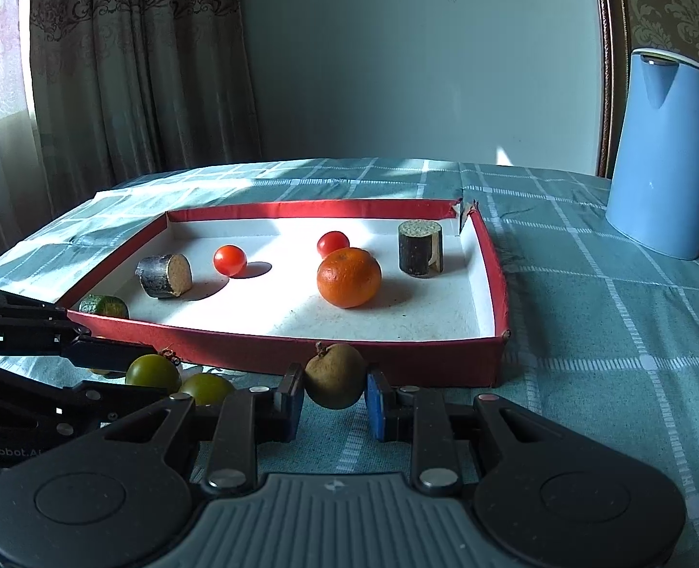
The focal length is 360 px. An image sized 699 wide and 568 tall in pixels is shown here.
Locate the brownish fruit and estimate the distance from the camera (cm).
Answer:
[336, 382], 12.9 cm

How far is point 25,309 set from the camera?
0.468ft

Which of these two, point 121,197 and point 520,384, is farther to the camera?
point 121,197

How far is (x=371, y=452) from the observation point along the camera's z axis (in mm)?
151

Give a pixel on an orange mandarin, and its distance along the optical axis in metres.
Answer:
(349, 277), 0.233 metres

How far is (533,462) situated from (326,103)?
1.266 m

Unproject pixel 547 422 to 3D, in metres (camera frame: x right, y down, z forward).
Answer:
(0.047, 0.032, 0.071)

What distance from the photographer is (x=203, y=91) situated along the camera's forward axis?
1087mm

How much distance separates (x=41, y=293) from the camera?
11.62 inches

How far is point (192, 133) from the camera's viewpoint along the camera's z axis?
3.454 ft

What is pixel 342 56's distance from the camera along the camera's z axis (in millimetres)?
1018

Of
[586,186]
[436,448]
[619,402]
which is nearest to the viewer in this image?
[436,448]

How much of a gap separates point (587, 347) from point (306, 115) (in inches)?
48.43

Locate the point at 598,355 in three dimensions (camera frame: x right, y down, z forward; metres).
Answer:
(0.157, 0.044, 0.183)

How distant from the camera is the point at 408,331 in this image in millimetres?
223

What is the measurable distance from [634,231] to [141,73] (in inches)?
48.64

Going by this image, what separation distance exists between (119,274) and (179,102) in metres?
0.925

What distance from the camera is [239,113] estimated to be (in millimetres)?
1254

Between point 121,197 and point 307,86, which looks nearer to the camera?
point 121,197

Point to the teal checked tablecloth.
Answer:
(603, 351)

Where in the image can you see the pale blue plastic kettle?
(661,153)
